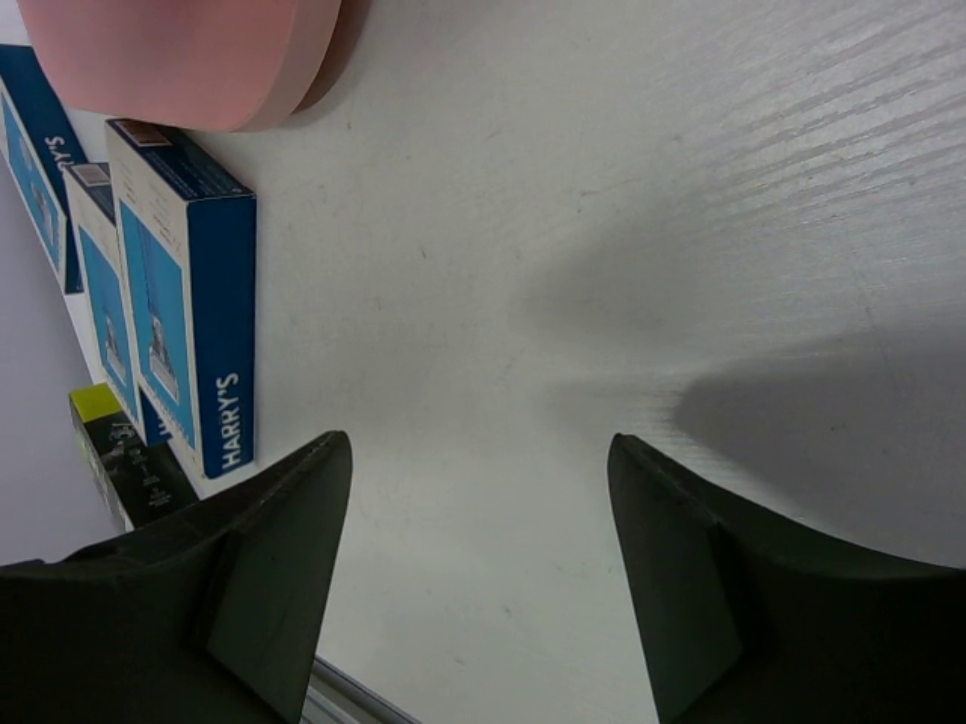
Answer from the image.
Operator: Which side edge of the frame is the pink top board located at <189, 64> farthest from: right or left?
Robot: right
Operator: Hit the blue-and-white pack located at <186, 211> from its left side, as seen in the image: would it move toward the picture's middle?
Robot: yes
